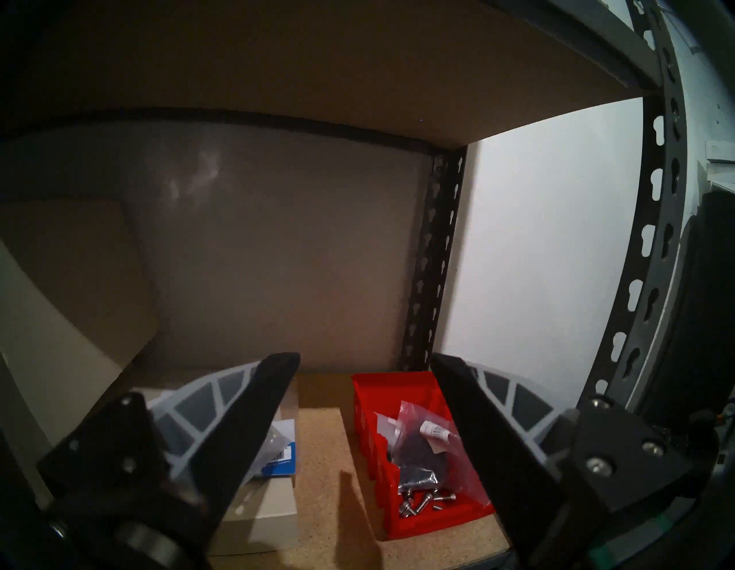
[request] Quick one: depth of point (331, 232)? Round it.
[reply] Around 0.41 meters.
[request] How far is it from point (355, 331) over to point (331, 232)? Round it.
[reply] Around 0.17 meters.
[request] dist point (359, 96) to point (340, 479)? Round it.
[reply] Around 0.37 meters.
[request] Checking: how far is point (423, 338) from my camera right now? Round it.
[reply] Around 0.47 meters.
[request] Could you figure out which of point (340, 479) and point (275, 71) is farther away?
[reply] Point (340, 479).
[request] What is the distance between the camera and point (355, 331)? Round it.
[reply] Around 0.46 meters.
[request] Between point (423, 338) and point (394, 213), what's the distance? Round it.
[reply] Around 0.21 meters.
